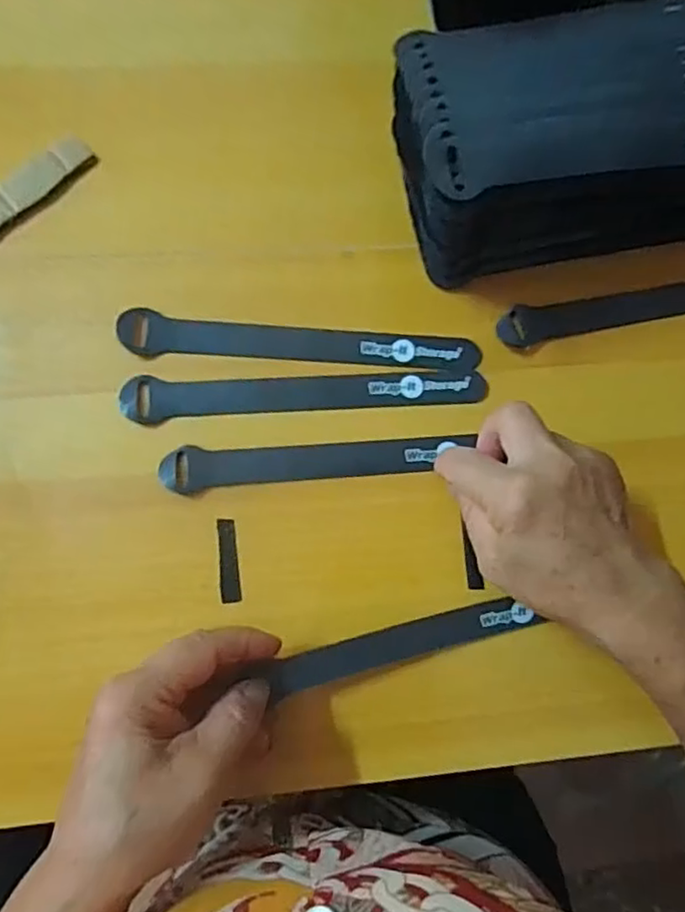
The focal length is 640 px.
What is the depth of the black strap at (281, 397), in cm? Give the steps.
Endpoints: (118, 401), (486, 397)
Physical size ≈ 20.6 cm
Size in the image = √((486 - 118)² + (401 - 397)²) = 368 px
Depth = focal length × physical size / size in the image = 640 × 20.6 / 368 = 35.8 cm
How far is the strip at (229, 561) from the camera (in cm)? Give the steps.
Endpoints: (223, 518), (232, 604)
Physical size ≈ 4.6 cm
Size in the image = √((232 - 223)² + (604 - 518)²) = 86 px
Depth = focal length × physical size / size in the image = 640 × 4.6 / 86 = 34.2 cm
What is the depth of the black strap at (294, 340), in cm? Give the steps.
Endpoints: (116, 331), (478, 365)
Physical size ≈ 20.5 cm
Size in the image = √((478 - 116)² + (365 - 331)²) = 364 px
Depth = focal length × physical size / size in the image = 640 × 20.5 / 364 = 36.0 cm
